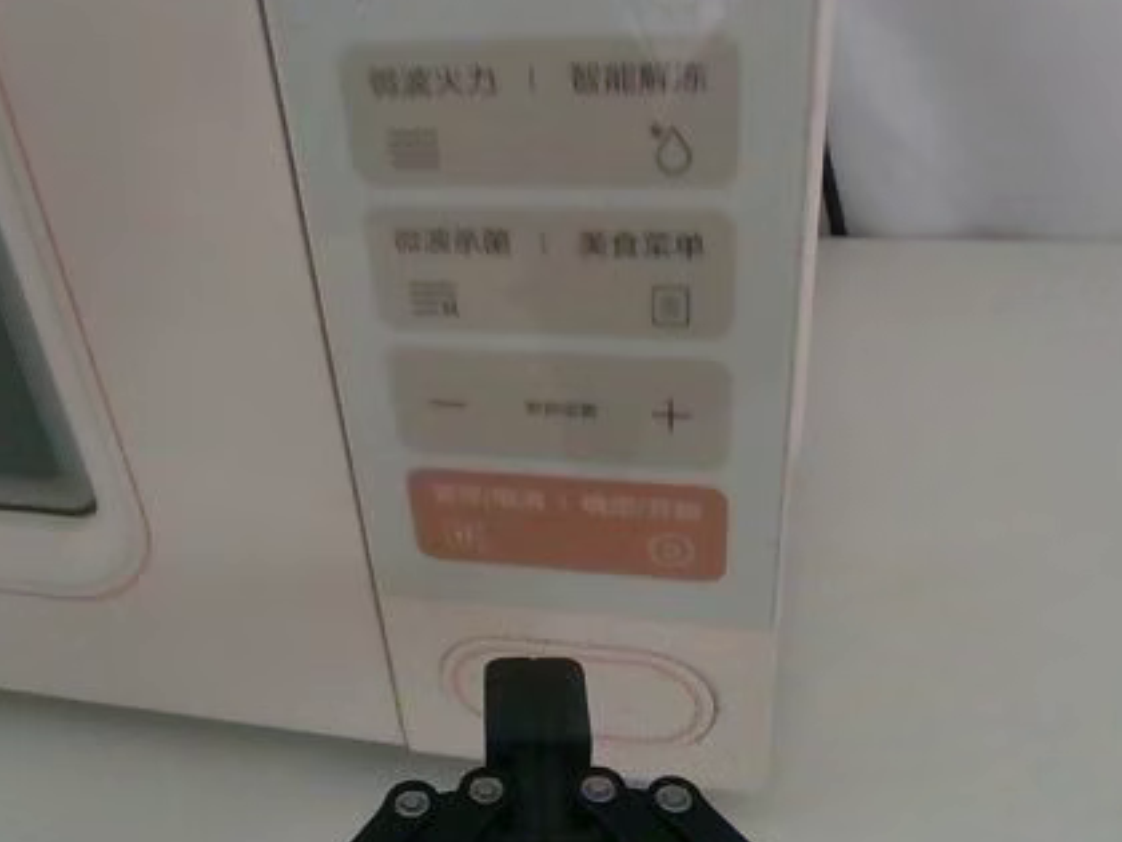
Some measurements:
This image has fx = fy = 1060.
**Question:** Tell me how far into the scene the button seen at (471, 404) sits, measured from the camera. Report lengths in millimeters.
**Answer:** Estimated at 184 millimeters.

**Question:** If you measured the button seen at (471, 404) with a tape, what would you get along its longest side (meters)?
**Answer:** That's around 0.057 meters.

